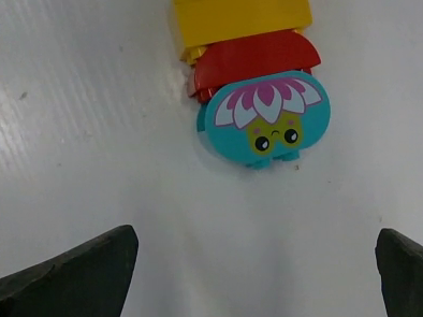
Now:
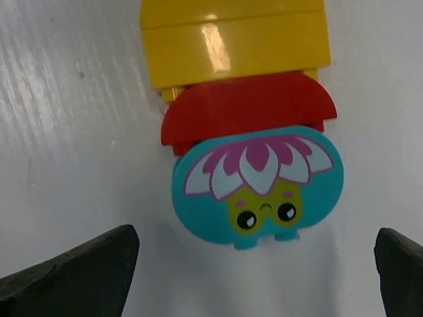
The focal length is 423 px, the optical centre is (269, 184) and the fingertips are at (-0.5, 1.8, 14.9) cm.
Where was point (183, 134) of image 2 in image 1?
[210, 81]
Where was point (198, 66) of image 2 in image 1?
[218, 28]
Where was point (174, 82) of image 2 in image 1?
[200, 42]
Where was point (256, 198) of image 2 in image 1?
[267, 126]
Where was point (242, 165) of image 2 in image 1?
[255, 101]
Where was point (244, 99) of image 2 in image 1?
[253, 52]
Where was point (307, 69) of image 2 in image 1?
[296, 28]
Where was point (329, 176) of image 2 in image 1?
[319, 107]
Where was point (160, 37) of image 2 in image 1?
[189, 8]
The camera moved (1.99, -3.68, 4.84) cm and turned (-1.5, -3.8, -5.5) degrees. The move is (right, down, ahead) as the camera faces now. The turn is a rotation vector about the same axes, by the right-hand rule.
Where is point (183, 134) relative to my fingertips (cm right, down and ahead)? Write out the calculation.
Match in image 1: (210, 81)
Lens distortion: small
Without the rotation = (210, 81) rotated by (1.5, 3.8, 5.5) degrees = (249, 66)
Disparity in y = 66 - 134 = -68 px
Pixels from centre = 66 - 184 = -118 px
Depth = (focal length × move down - pixels from centre × move ahead) / disparity = (423 × (-3.68) - (-118) × 4.84) / (-68) = (-1556.64 - (-571.12)) / (-68) = -985.52 / (-68) = 14.5 cm
Right of the camera = (x - centre x) × depth / focal length = (183 - 269) × 14.5 / 423 = -2.9 cm
Down from the camera = (y - centre y) × depth / focal length = (134 - 184) × 14.5 / 423 = -1.7 cm
Offset = (right, down, depth) - fingertips = (-2.9, -1.7, 14.5) - (-0.5, 1.8, 14.9) = (-2.4, -3.5, -0.4) cm
Is that point where the fingertips would close? no
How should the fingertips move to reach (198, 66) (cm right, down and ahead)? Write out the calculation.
Match in image 1: (218, 28)
Lens distortion: small
Without the rotation = (218, 28) rotated by (1.5, 3.8, 5.5) degrees = (262, 13)
Disparity in x = 262 - 198 = 64 px
Pixels from centre = 262 - 269 = -7 px
Depth = (focal length × move right - pixels from centre × move ahead) / disparity = (423 × 1.99 - (-7) × 4.84) / 64 = (841.77 - (-33.88)) / 64 = 875.65 / 64 = 13.7 cm
Right of the camera = (x - centre x) × depth / focal length = (198 - 269) × 13.7 / 423 = -2.3 cm
Down from the camera = (y - centre y) × depth / focal length = (66 - 184) × 13.7 / 423 = -3.8 cm
Offset = (right, down, depth) - fingertips = (-2.3, -3.8, 13.7) - (-0.5, 1.8, 14.9) = (-1.8, -5.6, -1.2) cm
Is that point where the fingertips would close? no
